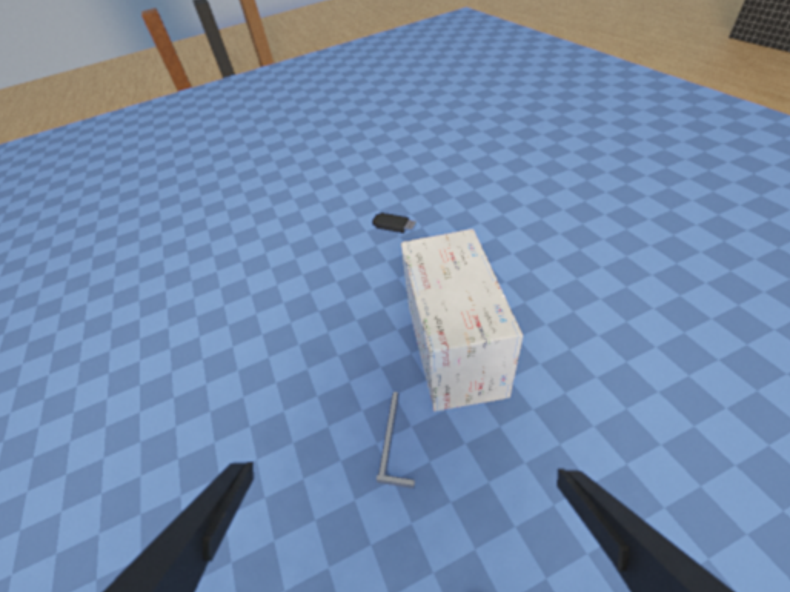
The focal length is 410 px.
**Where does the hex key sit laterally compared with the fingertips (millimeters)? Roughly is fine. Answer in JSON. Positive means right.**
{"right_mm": -2}

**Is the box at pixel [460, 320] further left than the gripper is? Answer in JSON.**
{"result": false}

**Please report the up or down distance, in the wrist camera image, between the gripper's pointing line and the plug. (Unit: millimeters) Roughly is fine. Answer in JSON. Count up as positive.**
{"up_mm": 88}

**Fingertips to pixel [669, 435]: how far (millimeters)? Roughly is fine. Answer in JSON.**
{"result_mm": 232}

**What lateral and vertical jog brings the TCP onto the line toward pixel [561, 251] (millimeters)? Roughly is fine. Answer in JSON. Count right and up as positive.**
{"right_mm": 166, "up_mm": 59}

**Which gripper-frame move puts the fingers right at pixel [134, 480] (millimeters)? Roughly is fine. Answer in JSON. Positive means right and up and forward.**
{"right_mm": -182, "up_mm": -102, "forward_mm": 158}

